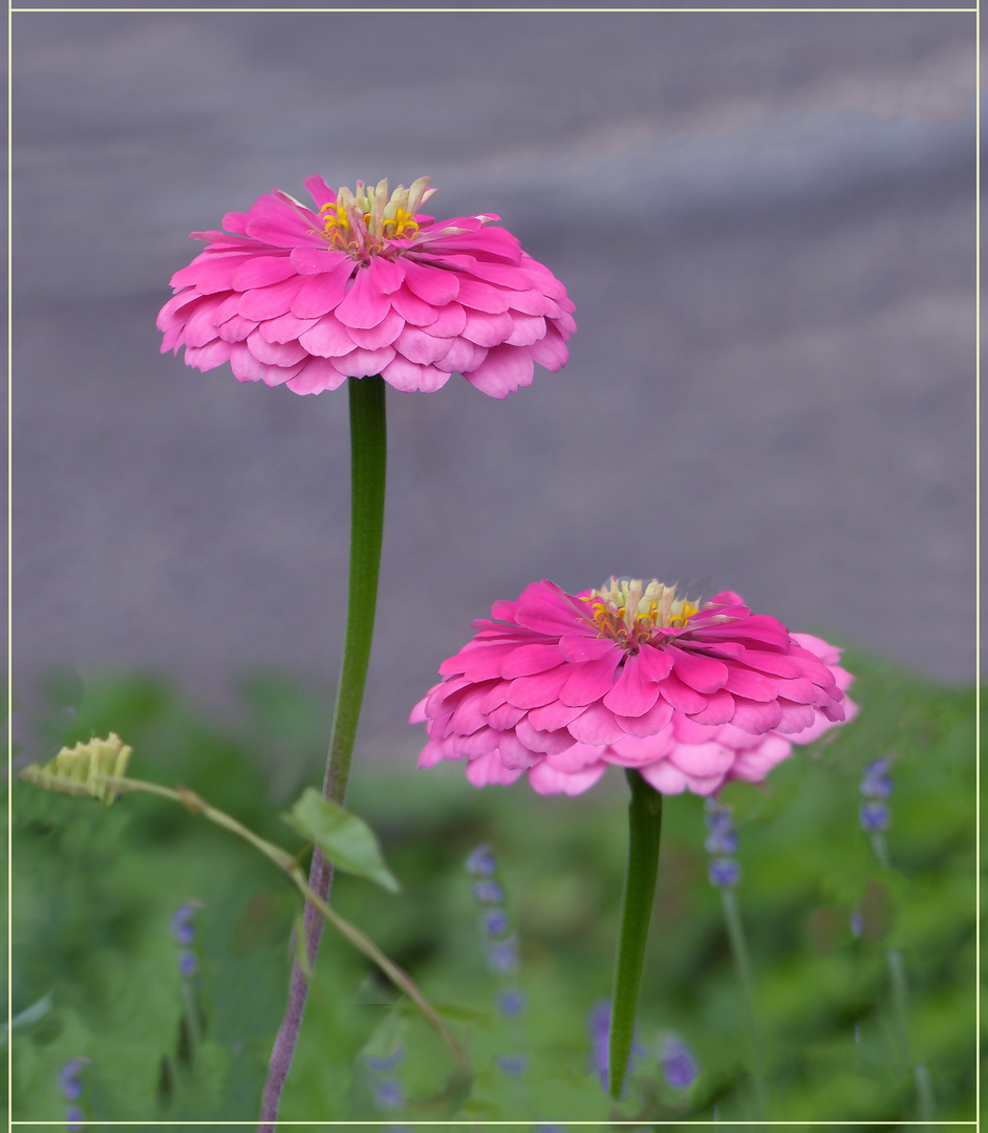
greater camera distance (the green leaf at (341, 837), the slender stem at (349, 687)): the slender stem
